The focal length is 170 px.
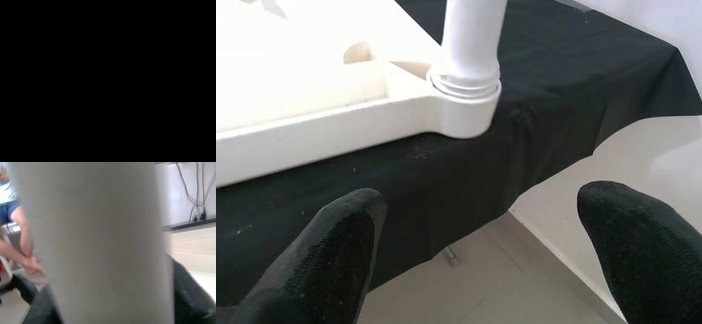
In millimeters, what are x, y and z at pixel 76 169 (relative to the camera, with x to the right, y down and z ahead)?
(-9, -22, 49)

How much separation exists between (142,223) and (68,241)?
0.99 inches

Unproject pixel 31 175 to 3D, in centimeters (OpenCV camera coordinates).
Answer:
(-2.5, -2.2, 5.4)

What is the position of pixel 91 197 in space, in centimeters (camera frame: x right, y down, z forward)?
(-0.5, -1.4, 5.2)

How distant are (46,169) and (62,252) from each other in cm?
2.8

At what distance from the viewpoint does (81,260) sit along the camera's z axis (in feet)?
0.187

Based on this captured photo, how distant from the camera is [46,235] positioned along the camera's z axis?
60 millimetres

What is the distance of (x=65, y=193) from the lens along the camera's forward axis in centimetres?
5.3

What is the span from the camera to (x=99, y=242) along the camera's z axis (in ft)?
0.177

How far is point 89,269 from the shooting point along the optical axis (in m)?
0.057

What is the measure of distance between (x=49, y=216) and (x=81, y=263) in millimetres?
19

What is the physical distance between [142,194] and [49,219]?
32mm

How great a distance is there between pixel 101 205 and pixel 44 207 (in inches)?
0.80

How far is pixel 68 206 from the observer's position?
0.053m

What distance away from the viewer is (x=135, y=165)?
5.1cm

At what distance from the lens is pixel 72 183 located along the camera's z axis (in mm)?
51

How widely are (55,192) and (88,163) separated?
0.046ft

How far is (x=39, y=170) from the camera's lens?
0.052m
